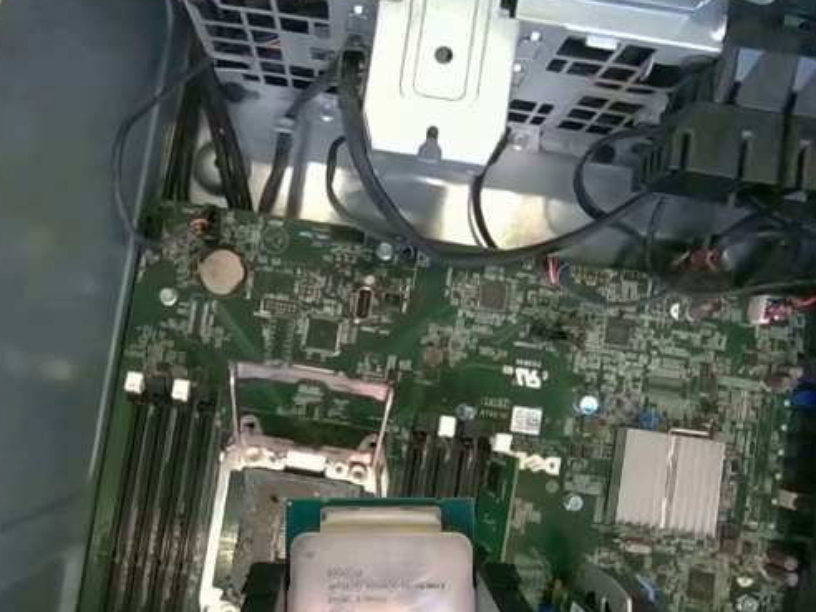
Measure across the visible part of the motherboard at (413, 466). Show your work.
True size ≈ 30.1 cm
Edges: (111, 419), (777, 523)
Size in pixels = √((777 − 111)² + (523 − 419)²) = 674 px
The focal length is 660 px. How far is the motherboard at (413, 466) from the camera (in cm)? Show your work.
Depth = focal length × true size ÷ size in pixels = 660 × 30.1 ÷ 674 = 29.5 cm
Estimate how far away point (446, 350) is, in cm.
29.7
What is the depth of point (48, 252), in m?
0.216
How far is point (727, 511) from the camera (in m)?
0.291
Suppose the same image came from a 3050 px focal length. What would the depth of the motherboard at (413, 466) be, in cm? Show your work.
Depth = focal length × true size ÷ size in pixels = 3050 × 30.1 ÷ 674 = 136.2 cm
